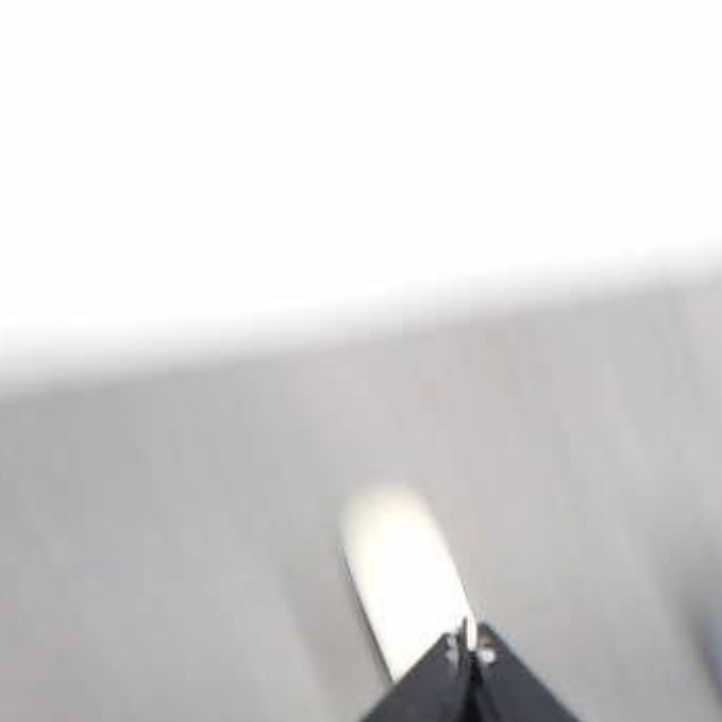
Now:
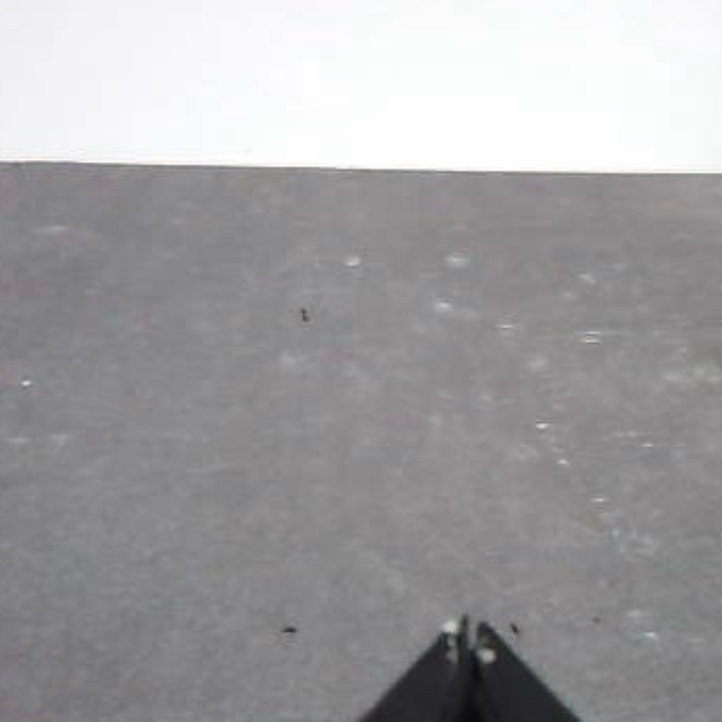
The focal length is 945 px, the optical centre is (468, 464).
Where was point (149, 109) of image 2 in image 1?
out of view
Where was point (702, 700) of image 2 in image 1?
out of view
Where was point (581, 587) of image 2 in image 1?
out of view
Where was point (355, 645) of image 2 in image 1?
out of view
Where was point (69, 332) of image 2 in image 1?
out of view
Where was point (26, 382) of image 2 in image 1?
out of view
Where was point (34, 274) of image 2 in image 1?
out of view
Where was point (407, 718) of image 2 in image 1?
on the gripper
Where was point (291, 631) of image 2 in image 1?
out of view
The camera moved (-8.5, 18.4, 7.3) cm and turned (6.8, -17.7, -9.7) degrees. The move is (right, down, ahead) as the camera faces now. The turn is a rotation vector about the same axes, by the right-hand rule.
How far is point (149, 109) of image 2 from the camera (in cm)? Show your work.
Same point in image 1: out of view, so can't triangulate
Depth ≈ 69.3 cm
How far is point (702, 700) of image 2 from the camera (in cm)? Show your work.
Same point in image 1: out of view, so can't triangulate
Depth ≈ 28.8 cm
